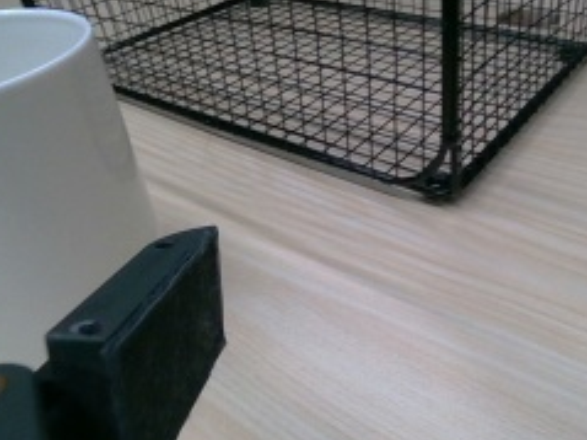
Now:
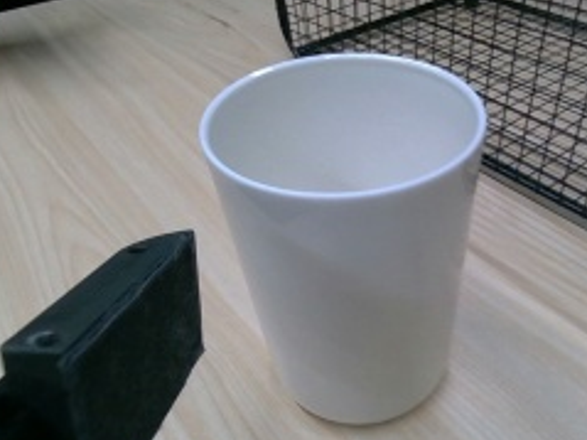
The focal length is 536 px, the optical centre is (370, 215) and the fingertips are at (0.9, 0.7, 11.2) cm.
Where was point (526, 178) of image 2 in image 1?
[280, 140]
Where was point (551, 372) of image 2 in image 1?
[289, 306]
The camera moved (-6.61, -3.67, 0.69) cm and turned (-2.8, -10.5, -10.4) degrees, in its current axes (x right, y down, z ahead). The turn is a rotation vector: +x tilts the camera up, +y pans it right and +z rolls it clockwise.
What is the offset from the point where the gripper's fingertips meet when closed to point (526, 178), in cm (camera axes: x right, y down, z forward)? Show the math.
Same point in image 1: (280, 140)
Lens distortion: small
Corrected for the turn = (280, 140) rotated by (2.8, 10.5, 10.4) degrees = (395, 108)
Disparity in x = 395 - 526 = -131 px
Pixels from centre = 395 - 370 = 25 px
Depth = (focal length * move right - pixels from centre * move ahead) / disparity = (536 * (-6.61) - 25 * 0.69) / (-131) = (-3542.96 - 17.25) / (-131) = -3560.21 / (-131) = 27.2 cm
Right of the camera = (x - centre x) * depth / focal length = (526 - 370) * 27.2 / 536 = 7.9 cm
Down from the camera = (y - centre y) * depth / focal length = (178 - 215) * 27.2 / 536 = -1.9 cm
From the fingertips = (right, down, depth) - fingertips = (7.9, -1.9, 27.2) - (0.9, 0.7, 11.2) = (7.0, -2.6, 16.0) cm
Is that point where the fingertips would close? no
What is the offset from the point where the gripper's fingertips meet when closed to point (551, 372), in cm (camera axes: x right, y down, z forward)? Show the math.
Same point in image 1: (289, 306)
Lens distortion: small
Corrected for the turn = (289, 306) rotated by (2.8, 10.5, 10.4) degrees = (375, 271)
Disparity in x = 375 - 551 = -176 px
Pixels from centre = 375 - 370 = 5 px
Depth = (focal length * move right - pixels from centre * move ahead) / disparity = (536 * (-6.61) - 5 * 0.69) / (-176) = (-3542.96 - 3.45) / (-176) = -3546.41 / (-176) = 20.2 cm
Right of the camera = (x - centre x) * depth / focal length = (551 - 370) * 20.2 / 536 = 6.8 cm
Down from the camera = (y - centre y) * depth / focal length = (372 - 215) * 20.2 / 536 = 5.9 cm
From the fingertips = (right, down, depth) - fingertips = (6.8, 5.9, 20.2) - (0.9, 0.7, 11.2) = (5.9, 5.2, 9.0) cm
Is that point where the fingertips would close? no
